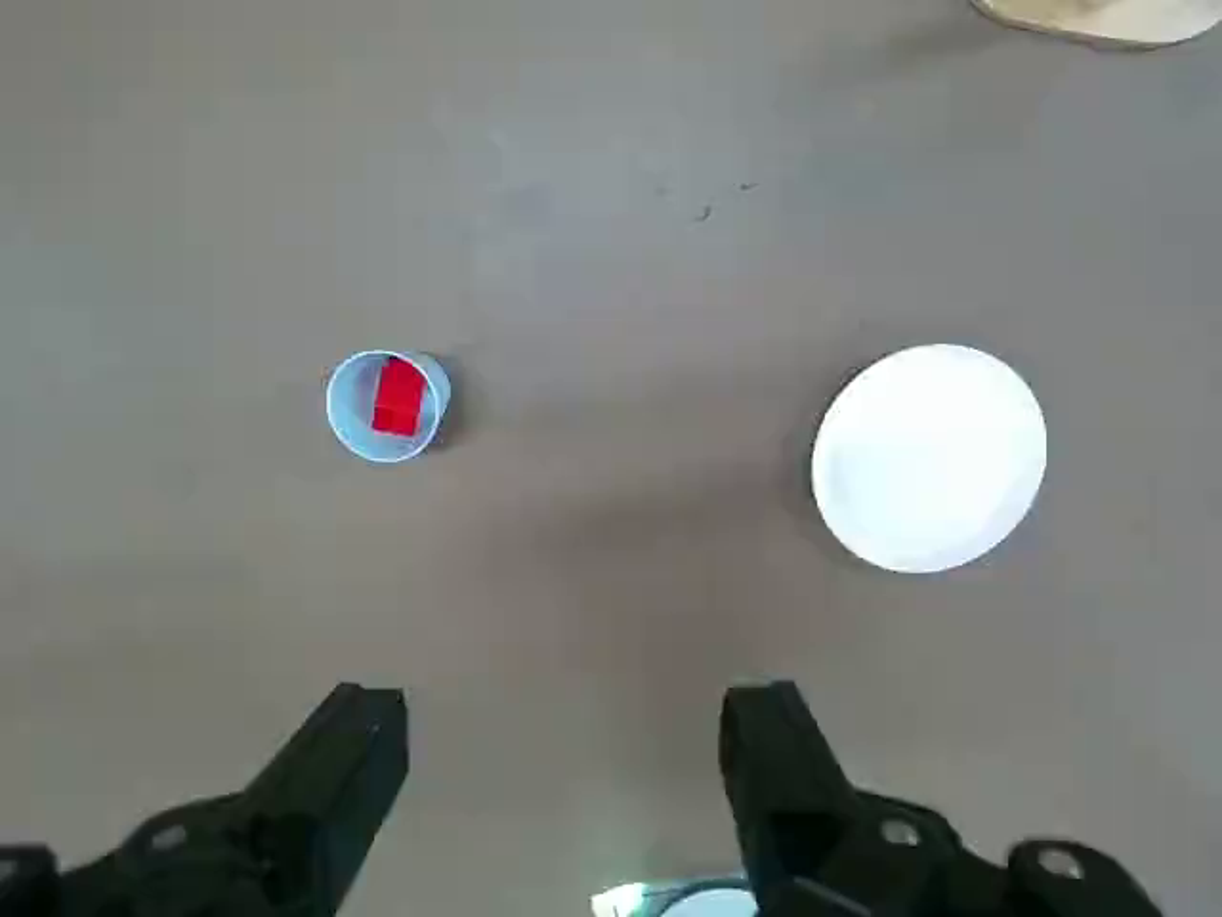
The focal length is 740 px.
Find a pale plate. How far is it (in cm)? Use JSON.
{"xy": [930, 459], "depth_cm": 58.5}
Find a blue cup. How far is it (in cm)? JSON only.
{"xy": [352, 405], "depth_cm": 52.4}
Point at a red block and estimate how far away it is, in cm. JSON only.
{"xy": [398, 396], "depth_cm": 53.4}
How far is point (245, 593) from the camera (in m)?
0.62
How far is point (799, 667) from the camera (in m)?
0.64
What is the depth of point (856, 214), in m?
0.55
